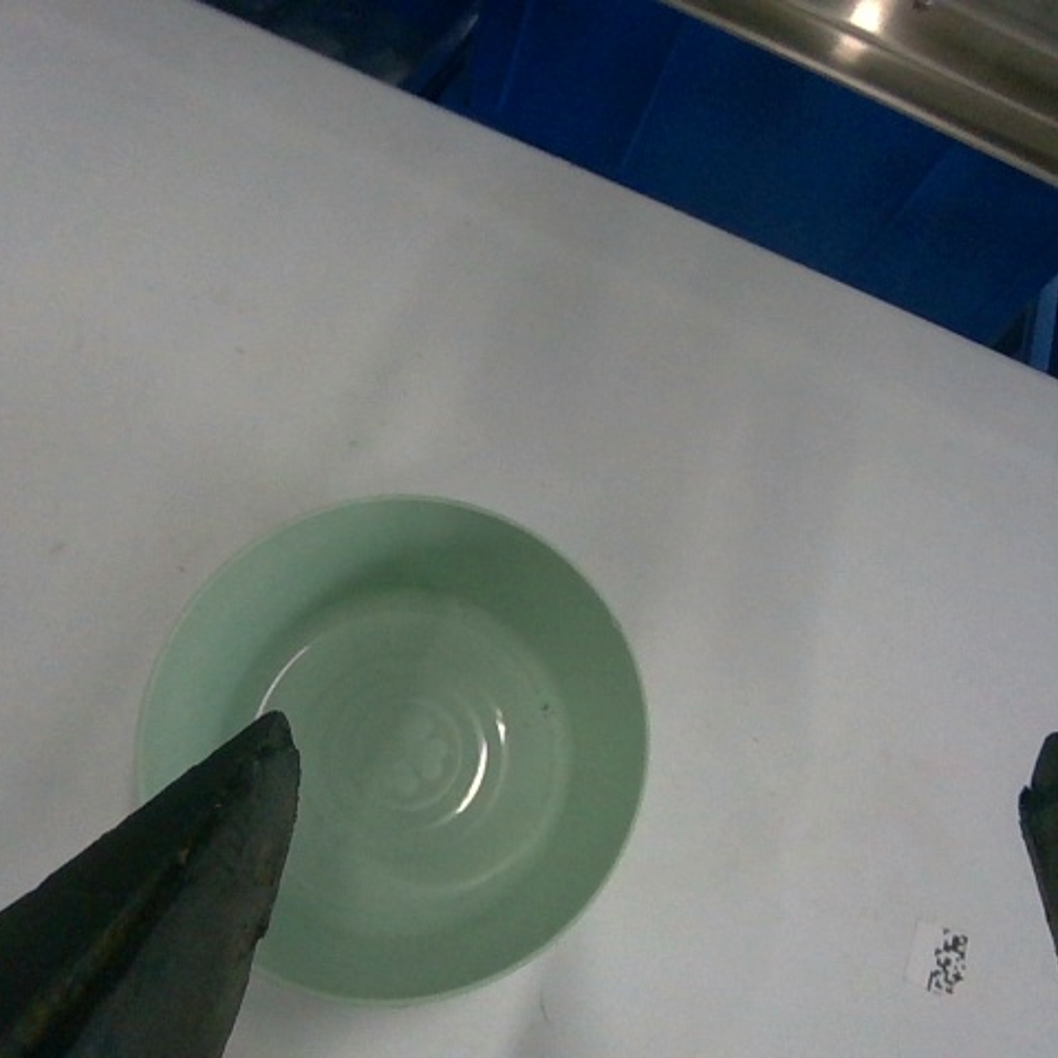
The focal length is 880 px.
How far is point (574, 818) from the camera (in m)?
0.239
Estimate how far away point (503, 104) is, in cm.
62.6
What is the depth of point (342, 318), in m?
0.298
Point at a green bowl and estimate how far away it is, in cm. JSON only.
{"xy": [444, 662], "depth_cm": 25.8}
